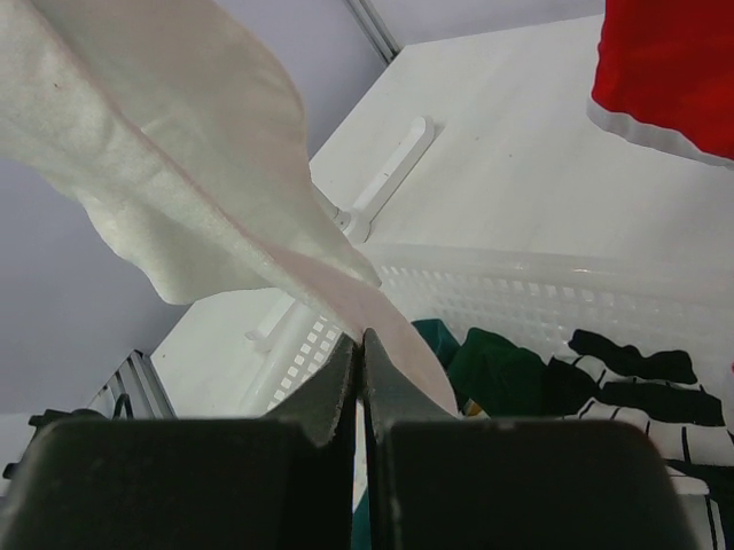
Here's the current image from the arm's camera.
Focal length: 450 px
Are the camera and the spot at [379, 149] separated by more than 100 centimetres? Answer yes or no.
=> No
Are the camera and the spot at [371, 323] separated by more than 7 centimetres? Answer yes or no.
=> Yes
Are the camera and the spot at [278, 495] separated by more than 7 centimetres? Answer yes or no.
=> No
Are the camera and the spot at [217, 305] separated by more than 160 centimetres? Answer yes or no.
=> No
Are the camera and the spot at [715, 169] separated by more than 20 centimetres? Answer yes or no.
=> Yes
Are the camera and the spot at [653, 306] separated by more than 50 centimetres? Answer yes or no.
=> No
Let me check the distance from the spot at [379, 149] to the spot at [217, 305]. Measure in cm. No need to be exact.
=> 34 centimetres
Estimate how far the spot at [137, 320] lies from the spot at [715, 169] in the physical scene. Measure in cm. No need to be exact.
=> 79 centimetres
